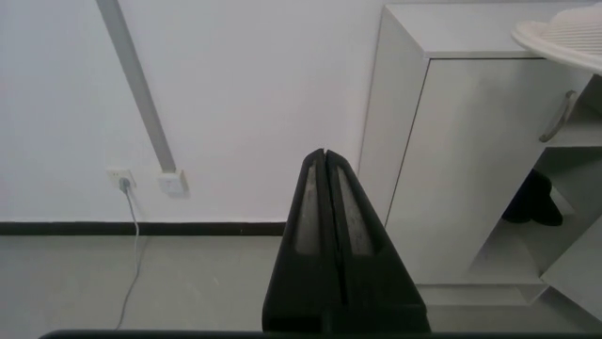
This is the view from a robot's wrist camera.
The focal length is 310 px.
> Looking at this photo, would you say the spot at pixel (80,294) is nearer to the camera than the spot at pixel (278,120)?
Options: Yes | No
No
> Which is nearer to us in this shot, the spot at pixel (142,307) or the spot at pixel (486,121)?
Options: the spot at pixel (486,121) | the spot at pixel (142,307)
the spot at pixel (486,121)
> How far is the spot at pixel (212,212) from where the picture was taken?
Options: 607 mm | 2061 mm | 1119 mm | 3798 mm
1119 mm
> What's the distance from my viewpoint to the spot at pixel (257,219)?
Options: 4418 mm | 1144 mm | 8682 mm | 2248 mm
1144 mm
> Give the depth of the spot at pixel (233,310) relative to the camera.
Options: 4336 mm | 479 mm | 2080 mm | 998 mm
998 mm
